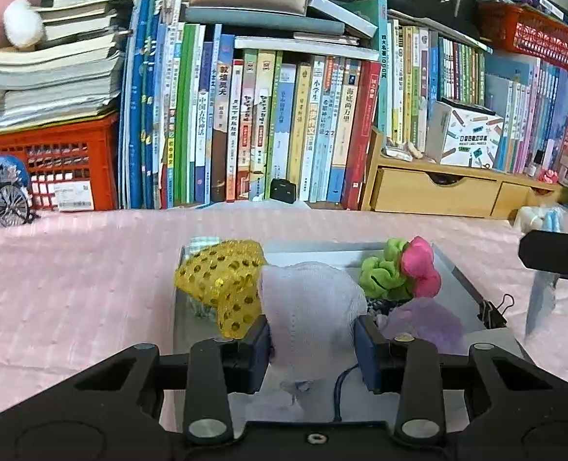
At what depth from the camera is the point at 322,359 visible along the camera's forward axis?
0.446ft

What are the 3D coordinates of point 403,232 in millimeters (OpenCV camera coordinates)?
(169, 2, 499)

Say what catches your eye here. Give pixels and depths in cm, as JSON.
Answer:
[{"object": "white tray", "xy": [459, 279], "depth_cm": 36.7}, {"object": "pink cloth", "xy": [50, 279], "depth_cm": 33.2}, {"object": "red crate", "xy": [50, 167], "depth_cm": 41.3}, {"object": "yellow sequined pouch", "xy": [226, 279], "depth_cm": 25.7}, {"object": "pale lilac knitted cloth", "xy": [313, 303], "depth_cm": 14.0}]

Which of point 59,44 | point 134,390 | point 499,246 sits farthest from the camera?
point 499,246

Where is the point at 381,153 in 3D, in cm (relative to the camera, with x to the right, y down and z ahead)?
(14.6, -11.8, 52.8)

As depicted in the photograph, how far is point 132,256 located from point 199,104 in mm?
221

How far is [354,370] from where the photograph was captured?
0.28 m

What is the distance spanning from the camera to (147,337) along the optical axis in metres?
0.29

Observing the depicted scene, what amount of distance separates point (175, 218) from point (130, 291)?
0.15m

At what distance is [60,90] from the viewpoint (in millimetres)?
363

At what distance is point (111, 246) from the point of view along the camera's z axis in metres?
0.40

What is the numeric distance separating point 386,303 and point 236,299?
0.481 feet

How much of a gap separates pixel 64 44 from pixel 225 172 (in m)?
0.30

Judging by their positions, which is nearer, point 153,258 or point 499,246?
point 153,258

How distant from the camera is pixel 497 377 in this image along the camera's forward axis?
0.227ft

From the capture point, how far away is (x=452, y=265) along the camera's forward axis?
38.2 cm

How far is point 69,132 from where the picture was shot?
1.290 feet

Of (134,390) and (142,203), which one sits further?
(142,203)
